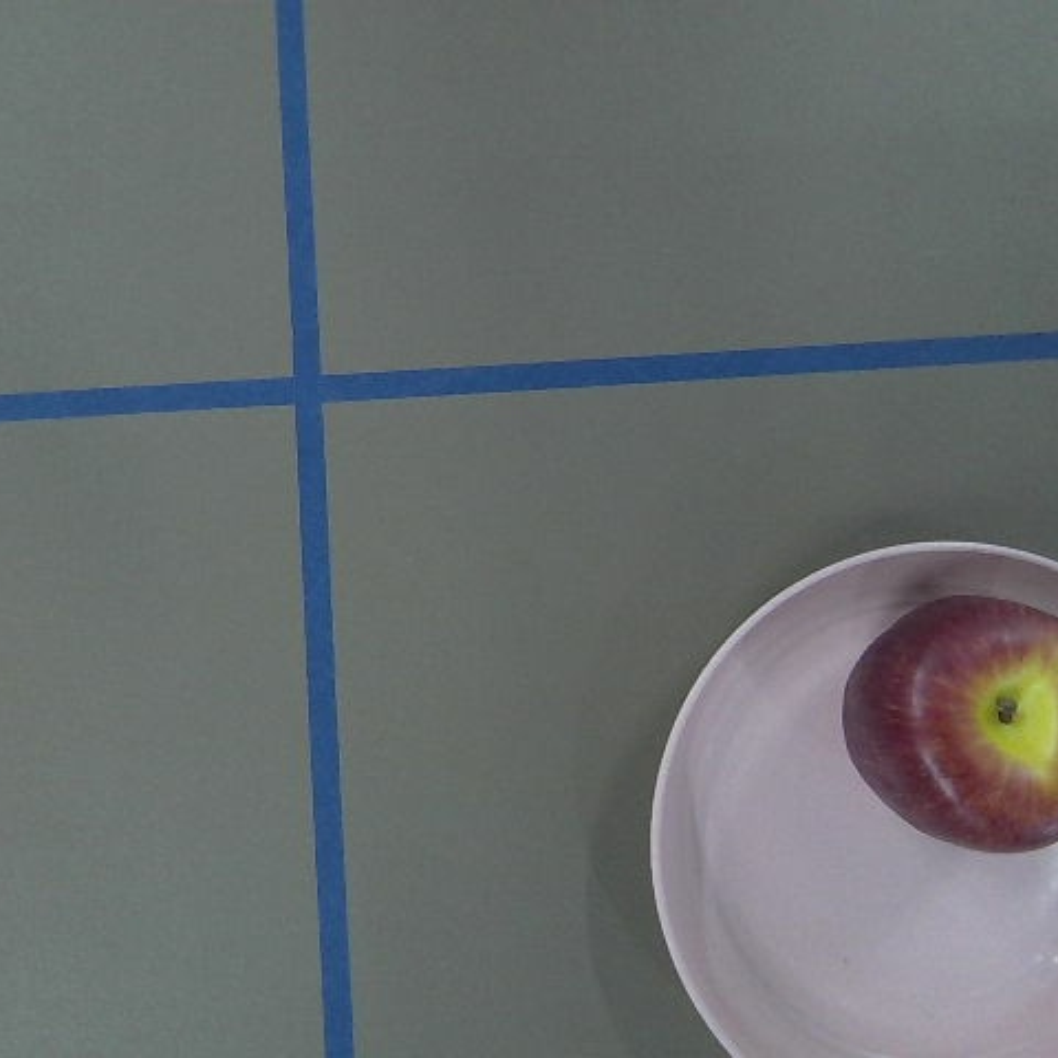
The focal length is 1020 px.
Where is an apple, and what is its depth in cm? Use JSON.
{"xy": [986, 721], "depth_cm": 29.8}
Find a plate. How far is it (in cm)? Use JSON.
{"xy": [829, 931], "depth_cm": 35.6}
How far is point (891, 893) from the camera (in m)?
0.357
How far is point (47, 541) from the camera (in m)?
0.375
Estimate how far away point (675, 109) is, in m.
0.382
